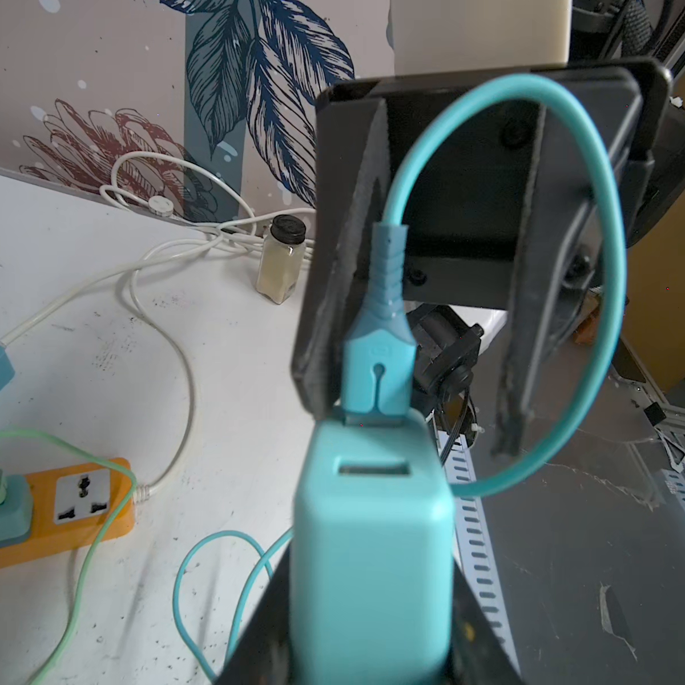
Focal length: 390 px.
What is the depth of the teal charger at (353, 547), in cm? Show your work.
Actual span ~ 2.4 cm
Endpoints: (291, 547), (452, 547)
Apparent span = 452 - 291 = 161 px
Distance = focal length * actual span / apparent span = 390 * 2.4 / 161 = 5.8 cm
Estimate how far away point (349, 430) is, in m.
0.077
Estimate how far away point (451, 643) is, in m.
0.066
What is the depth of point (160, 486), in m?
0.334
